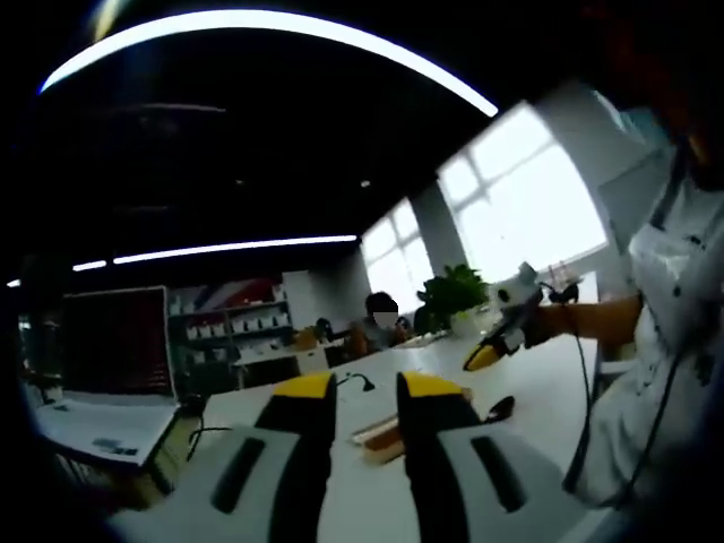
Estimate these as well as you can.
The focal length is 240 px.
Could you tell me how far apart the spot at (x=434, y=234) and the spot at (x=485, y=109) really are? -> Estimated: 1.93 m.
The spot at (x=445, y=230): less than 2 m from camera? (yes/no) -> no
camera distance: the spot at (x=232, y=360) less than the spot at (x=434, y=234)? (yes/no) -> no
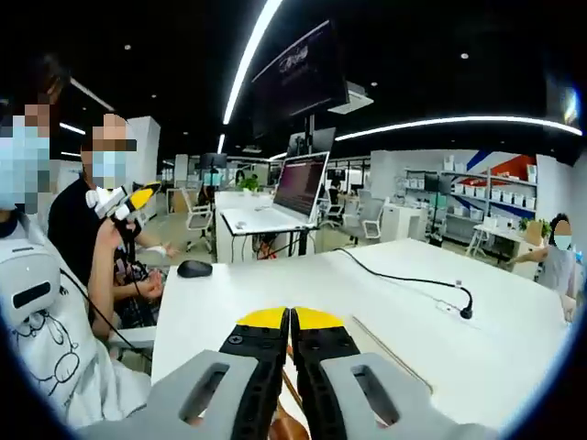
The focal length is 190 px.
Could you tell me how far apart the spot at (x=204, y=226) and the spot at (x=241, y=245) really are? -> Estimated: 0.69 m.
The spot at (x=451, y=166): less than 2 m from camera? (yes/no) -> no
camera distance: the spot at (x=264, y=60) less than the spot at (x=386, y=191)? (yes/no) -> yes
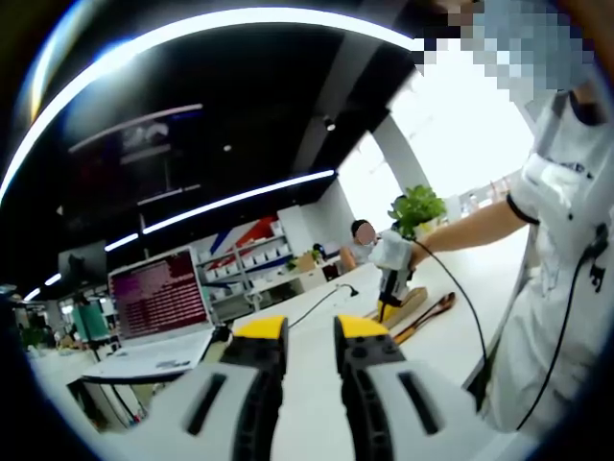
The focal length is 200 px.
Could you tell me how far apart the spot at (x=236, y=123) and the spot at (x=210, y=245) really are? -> Estimated: 3.63 m.
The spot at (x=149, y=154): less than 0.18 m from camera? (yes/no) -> no
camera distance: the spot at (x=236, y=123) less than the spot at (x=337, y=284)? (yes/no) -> no
